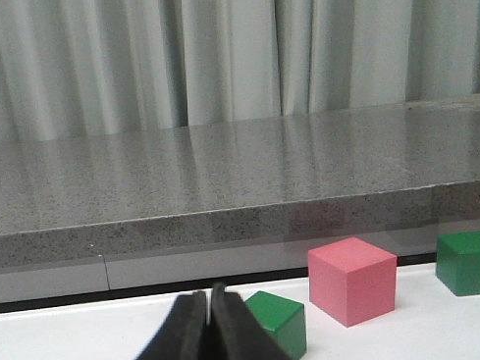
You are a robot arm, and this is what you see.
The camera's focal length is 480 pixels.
The real-world width of the pink block located at (x=350, y=271) is close to 0.082 metres.
The camera sees the pink block located at (x=350, y=271) at a depth of 0.448 metres.
